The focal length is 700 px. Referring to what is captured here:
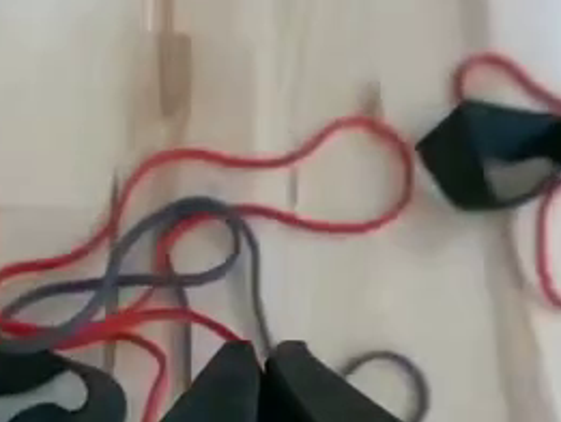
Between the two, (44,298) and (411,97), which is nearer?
(44,298)

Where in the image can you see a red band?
(166, 315)

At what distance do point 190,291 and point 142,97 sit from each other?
0.209 ft

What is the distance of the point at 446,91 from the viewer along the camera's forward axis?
0.250 metres

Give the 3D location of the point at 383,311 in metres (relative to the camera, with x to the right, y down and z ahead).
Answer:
(0.031, 0.031, 0.215)

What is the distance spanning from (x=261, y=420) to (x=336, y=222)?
0.136 m

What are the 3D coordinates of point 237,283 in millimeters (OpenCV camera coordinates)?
(-13, 21, 206)

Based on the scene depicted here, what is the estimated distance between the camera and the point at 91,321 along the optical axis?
0.190 m

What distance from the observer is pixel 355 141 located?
0.234 meters

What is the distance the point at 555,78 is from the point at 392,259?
0.098 metres

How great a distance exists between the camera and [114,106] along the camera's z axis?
21.6 cm

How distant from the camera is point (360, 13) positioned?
253 mm

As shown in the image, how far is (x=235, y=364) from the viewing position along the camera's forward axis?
0.093 meters

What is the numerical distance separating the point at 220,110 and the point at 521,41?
0.117 m

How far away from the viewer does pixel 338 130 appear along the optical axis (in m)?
0.234

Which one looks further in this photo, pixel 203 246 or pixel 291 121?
pixel 291 121

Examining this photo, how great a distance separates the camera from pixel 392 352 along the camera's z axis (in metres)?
0.211

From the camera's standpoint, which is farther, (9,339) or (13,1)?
(13,1)
